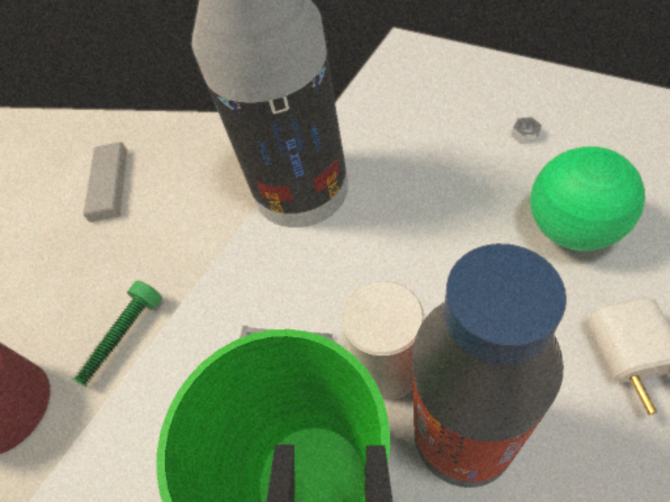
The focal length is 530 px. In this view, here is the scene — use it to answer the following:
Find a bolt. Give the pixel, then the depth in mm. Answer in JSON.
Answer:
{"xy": [119, 328], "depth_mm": 302}

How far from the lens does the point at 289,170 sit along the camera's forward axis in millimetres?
295

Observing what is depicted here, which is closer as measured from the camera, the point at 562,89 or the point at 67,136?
the point at 562,89

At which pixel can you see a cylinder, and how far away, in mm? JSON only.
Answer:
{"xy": [384, 334], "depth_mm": 226}

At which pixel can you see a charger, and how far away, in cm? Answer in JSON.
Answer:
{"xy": [634, 343], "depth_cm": 25.1}

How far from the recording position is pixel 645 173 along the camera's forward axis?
0.33 m

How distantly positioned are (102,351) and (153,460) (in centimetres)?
6.9

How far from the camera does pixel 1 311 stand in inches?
13.18

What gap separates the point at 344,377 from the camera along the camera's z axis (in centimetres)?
20.5

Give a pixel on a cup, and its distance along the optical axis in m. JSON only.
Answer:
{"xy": [267, 411], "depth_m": 0.240}

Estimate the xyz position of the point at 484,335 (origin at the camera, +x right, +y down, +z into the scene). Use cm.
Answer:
(3.7, 2.1, 13.1)

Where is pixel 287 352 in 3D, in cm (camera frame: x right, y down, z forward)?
(-1.9, 4.0, 21.0)

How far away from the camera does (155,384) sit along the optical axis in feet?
0.96

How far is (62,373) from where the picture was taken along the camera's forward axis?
306mm

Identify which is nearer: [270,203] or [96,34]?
[270,203]

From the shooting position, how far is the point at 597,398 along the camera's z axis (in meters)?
0.26

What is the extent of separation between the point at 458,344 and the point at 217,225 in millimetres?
238

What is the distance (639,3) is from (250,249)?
0.53 meters

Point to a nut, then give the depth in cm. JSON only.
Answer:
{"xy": [529, 126], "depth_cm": 35.7}

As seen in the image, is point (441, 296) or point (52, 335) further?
point (52, 335)

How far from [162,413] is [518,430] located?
193 mm

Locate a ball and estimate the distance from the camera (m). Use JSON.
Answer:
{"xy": [588, 198], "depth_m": 0.264}

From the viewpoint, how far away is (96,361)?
0.29m
